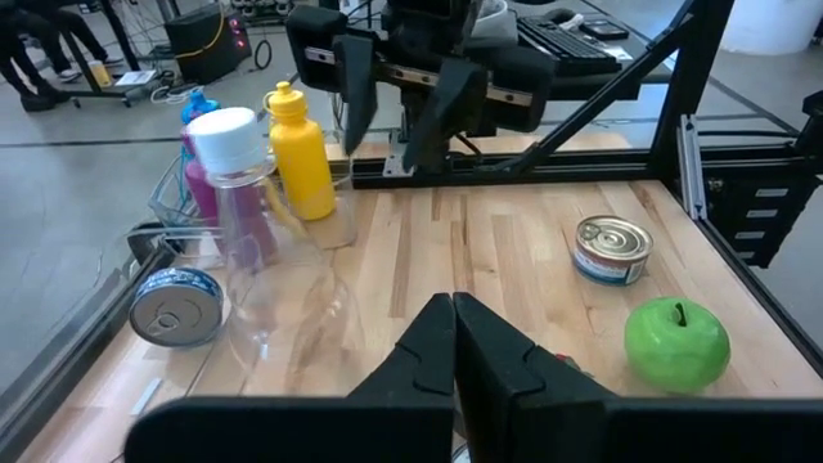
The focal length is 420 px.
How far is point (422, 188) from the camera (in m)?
0.687
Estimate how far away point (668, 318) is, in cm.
35.7
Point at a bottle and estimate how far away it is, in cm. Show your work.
Position in the image: (296, 134)
Endpoints: (282, 82), (316, 219)
Apparent span = √((316 − 282)² + (219 − 82)²) = 141 px
Physical span ≈ 19.4 cm
Distance = focal length × physical span / apparent span = 420 × 19.4 / 141 = 57.8 cm
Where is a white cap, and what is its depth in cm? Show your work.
Position in the image: (224, 133)
Endpoints: (196, 152), (259, 130)
Apparent span = √((259 − 196)² + (152 − 130)²) = 67 px
Physical span ≈ 3.1 cm
Distance = focal length × physical span / apparent span = 420 × 3.1 / 67 = 19.4 cm
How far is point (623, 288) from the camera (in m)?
0.480
